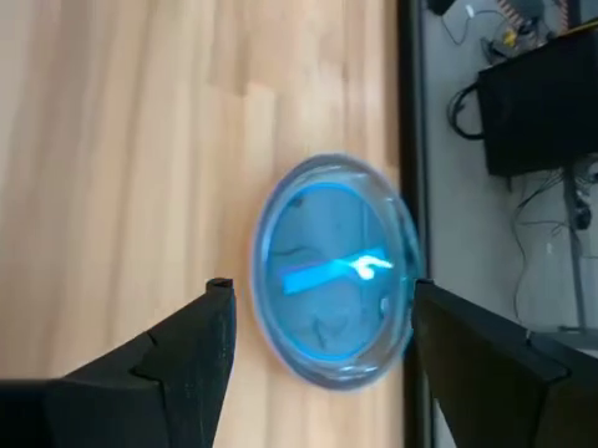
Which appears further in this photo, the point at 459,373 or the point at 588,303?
the point at 588,303

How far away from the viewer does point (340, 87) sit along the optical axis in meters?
0.321

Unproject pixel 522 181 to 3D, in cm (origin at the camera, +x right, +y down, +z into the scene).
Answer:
(133.6, -25.6, 242.6)

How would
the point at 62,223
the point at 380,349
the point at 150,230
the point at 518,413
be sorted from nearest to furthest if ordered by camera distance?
the point at 518,413, the point at 62,223, the point at 150,230, the point at 380,349

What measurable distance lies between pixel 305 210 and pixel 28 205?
16.0 centimetres

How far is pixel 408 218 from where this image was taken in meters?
0.329

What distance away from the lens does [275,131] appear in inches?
10.75

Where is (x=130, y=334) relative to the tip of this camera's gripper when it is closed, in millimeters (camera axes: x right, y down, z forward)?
(-92, 35, 89)

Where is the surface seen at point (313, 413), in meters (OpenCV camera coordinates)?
(0.009, 0.125, 0.265)

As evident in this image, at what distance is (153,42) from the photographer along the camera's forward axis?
0.225m

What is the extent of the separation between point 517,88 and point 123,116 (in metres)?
2.350

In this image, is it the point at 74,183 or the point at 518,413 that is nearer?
the point at 518,413

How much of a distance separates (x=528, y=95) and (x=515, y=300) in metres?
1.105

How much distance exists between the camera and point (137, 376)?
0.058 m

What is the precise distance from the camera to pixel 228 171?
0.245 m

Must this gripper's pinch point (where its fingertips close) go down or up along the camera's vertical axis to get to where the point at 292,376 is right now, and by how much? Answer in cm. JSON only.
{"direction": "down", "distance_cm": 7.8}

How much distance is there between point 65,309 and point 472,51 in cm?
269.9

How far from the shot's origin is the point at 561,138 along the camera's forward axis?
1.945 meters

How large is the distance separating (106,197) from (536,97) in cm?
232.7

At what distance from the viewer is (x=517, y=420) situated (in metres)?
0.066

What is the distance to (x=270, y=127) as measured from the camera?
0.271 metres

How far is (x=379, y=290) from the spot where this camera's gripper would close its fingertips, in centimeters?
21.0

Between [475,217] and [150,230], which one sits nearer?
[150,230]

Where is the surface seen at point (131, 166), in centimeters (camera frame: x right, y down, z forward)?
(-8.7, -3.0, 20.8)

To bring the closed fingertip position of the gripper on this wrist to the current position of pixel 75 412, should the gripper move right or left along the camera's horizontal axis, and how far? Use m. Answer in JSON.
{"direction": "left", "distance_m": 0.030}

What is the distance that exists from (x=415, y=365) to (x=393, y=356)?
0.046m

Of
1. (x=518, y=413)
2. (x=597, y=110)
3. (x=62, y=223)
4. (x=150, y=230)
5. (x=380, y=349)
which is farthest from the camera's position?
(x=597, y=110)
